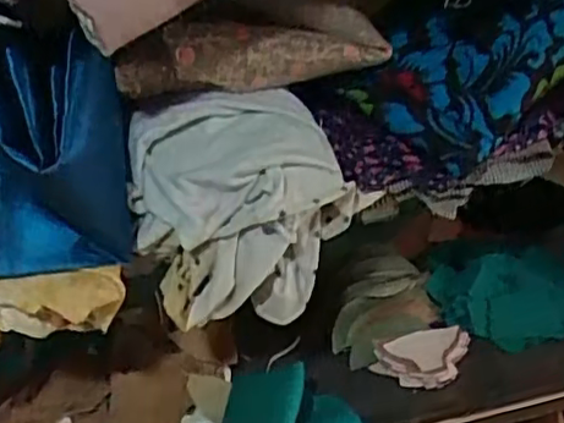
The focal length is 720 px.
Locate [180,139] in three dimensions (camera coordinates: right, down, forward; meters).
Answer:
(-0.088, -0.062, 0.628)

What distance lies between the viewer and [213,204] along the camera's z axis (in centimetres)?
60.5

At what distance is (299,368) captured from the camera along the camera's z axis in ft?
2.361

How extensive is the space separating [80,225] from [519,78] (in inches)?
15.43

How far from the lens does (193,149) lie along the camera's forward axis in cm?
61.9

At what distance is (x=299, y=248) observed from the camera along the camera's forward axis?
64.2cm

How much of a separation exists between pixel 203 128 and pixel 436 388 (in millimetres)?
381

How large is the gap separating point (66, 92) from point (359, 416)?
0.445 m

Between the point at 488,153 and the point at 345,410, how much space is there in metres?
0.325

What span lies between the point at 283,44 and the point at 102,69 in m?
0.158

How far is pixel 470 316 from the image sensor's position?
0.812m

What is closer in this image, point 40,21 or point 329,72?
point 40,21

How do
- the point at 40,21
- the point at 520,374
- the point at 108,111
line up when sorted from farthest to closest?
the point at 520,374, the point at 108,111, the point at 40,21

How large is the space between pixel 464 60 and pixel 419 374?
0.336m

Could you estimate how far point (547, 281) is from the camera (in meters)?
0.842

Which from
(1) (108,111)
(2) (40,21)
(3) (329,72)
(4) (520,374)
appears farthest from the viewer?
(4) (520,374)

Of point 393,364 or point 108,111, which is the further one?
point 393,364

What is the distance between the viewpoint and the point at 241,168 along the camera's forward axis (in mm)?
593

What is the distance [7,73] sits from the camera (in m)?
0.557

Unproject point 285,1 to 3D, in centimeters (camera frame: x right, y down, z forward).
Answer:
(0.3, -17.9, 61.5)

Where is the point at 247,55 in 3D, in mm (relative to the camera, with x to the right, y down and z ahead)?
(-30, -138, 638)

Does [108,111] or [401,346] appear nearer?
[108,111]

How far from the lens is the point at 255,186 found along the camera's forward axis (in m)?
0.597
